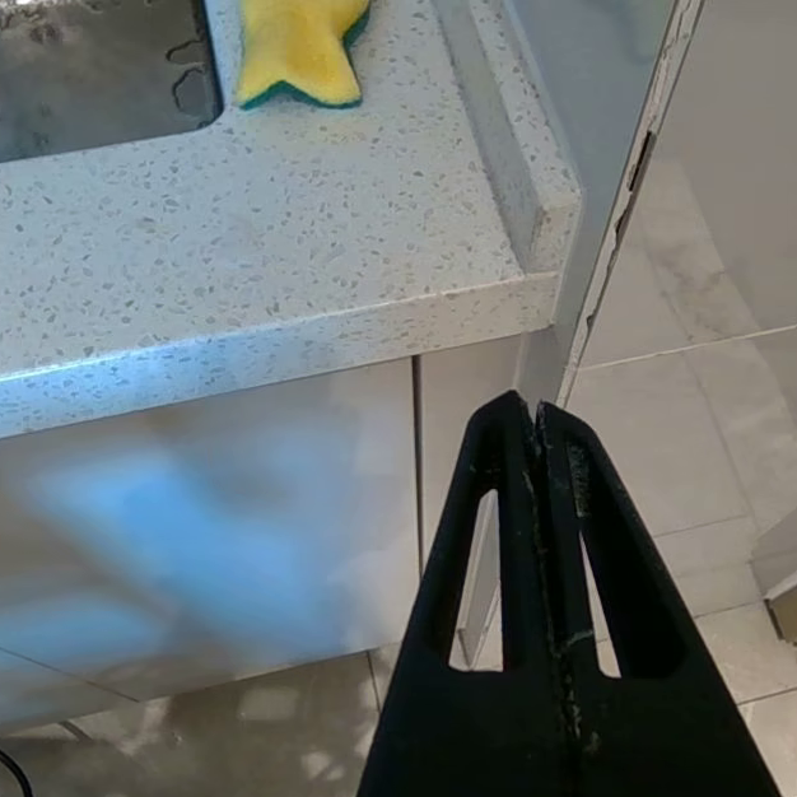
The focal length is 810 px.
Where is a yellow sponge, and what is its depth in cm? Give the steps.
Location: (293, 42)
Opposite edges: (242, 54), (346, 54)
Size in pixels = 346 - 242 = 104 px
Real size ≈ 4.1 cm
Depth = focal length * real size / size in pixels = 810 * 4.1 / 104 = 31.9 cm
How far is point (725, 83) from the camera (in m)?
0.209
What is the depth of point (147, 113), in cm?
58.8
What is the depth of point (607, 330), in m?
0.316
